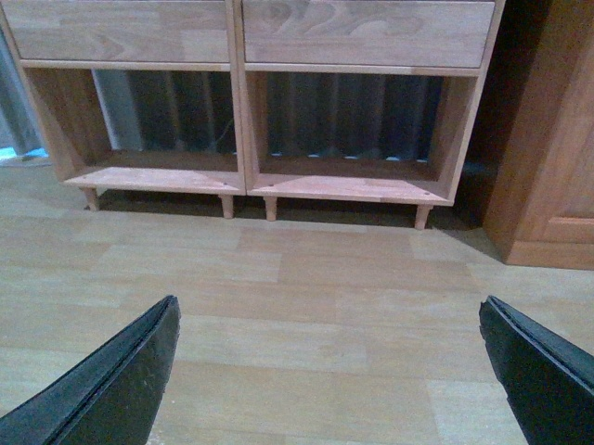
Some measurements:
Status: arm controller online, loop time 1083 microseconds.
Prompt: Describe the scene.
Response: The view looks across a bare wood-look floor toward light wooden furniture with open lower shelves and short legs. A darker reddish-brown wooden piece stands at the right, and dark curtain-like folds are visible behind the open shelves. Two dark gripper fingers reach in from the lower corners.

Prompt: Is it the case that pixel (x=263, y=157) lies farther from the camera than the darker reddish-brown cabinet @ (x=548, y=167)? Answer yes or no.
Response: Yes

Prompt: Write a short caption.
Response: A robot gripper faces empty wooden shelving across a bare floor.

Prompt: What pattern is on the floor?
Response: The floor has a pale wood-grain pattern laid out in plank-like rectangles.

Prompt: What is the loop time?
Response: The loop time is 1083 microseconds.

